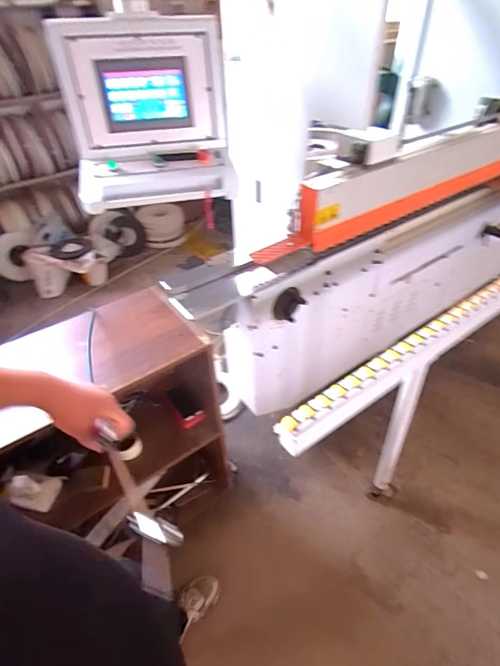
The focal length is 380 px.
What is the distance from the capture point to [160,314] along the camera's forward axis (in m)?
1.070

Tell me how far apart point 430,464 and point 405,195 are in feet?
3.701

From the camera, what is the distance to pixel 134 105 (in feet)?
3.630

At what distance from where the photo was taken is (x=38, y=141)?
2233 millimetres

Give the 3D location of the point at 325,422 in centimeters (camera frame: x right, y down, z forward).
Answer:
(17.3, 20.3, 85.5)

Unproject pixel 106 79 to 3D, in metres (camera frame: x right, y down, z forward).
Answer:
(-0.397, -0.703, 1.040)

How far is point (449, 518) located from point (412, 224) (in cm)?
117.3

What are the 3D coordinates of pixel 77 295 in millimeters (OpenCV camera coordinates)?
(-1171, -256, 2540)

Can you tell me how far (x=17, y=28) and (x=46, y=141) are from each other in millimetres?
562

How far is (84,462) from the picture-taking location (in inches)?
45.76

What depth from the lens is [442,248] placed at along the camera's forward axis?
5.758ft

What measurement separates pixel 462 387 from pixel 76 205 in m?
2.595

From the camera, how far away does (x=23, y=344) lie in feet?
3.275

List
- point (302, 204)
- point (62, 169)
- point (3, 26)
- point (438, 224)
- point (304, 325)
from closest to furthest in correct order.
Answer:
point (302, 204)
point (304, 325)
point (438, 224)
point (3, 26)
point (62, 169)

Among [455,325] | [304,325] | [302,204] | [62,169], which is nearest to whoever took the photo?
[455,325]

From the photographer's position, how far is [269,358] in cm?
144.9

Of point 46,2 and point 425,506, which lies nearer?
point 425,506

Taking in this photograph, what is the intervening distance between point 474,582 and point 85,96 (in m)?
1.996

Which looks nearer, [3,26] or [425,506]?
[425,506]

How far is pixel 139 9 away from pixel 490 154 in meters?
1.448

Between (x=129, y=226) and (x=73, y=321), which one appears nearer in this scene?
(x=73, y=321)

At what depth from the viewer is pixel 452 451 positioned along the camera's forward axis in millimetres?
1672

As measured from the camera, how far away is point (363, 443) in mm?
1773
